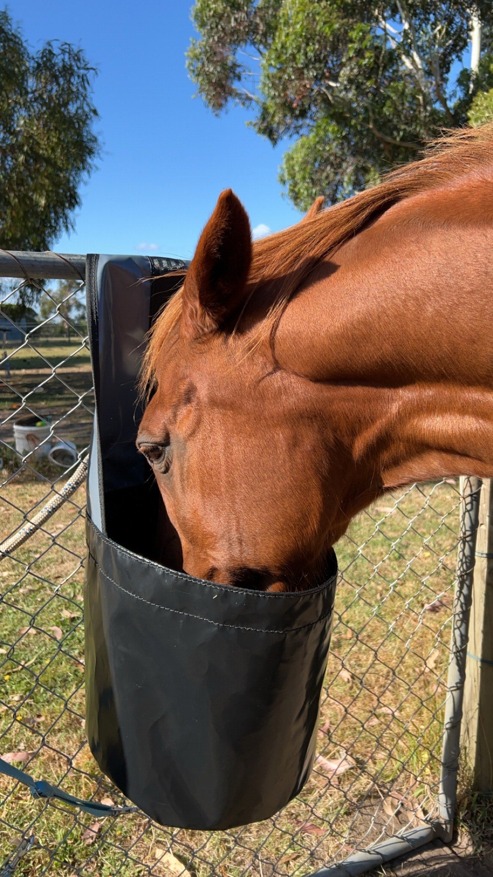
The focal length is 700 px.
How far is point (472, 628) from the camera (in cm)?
130.1
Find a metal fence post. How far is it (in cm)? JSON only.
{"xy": [458, 653], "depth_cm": 127.2}
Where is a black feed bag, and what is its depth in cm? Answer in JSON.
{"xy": [172, 629], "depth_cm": 78.1}
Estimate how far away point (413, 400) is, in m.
0.88
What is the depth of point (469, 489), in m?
1.25
